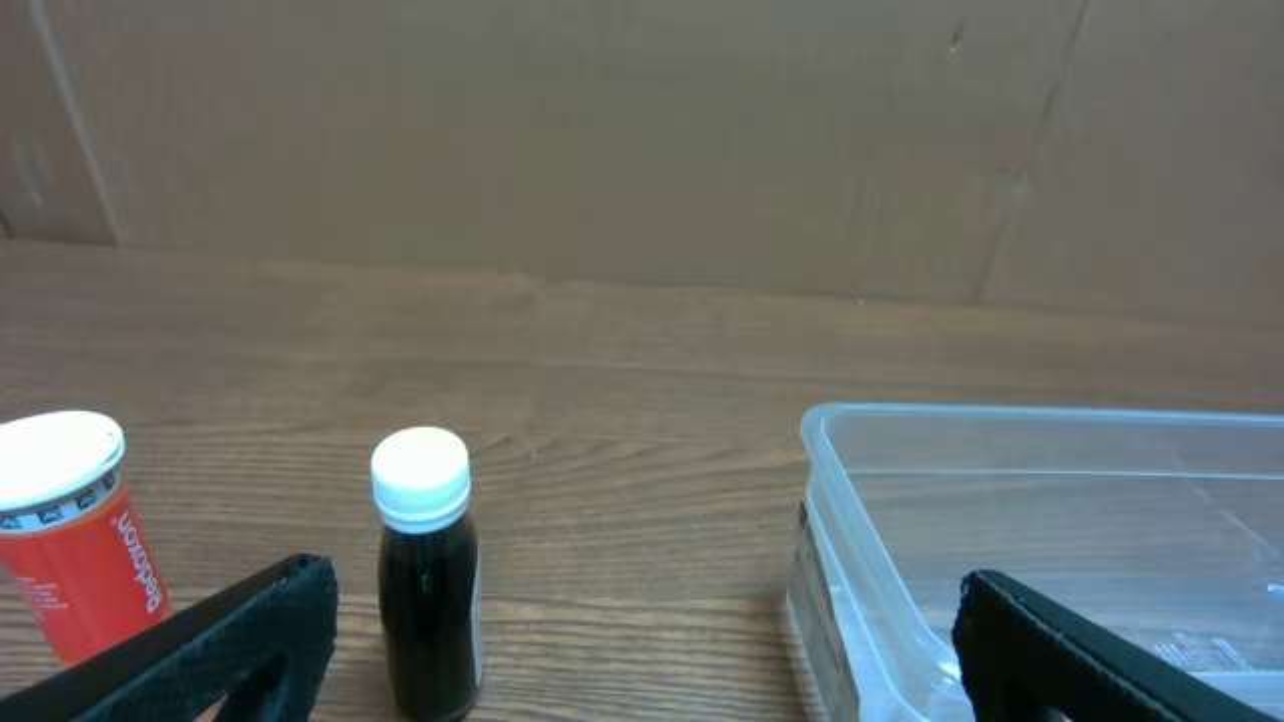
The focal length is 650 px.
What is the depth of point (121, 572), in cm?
17.1
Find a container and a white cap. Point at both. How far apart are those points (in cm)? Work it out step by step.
Container: pixel (1116, 504), depth: about 35.5 cm
White cap: pixel (422, 478), depth: about 19.6 cm
Offset across the image: about 32.9 cm
Depth offset = 35.5 - 19.6 = 15.9 cm
Distance = sqrt(offset across the image^2 + depth offset^2) = sqrt(32.9^2 + 15.9^2) = 36.5 cm
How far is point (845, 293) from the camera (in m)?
0.628
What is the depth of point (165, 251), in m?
0.575
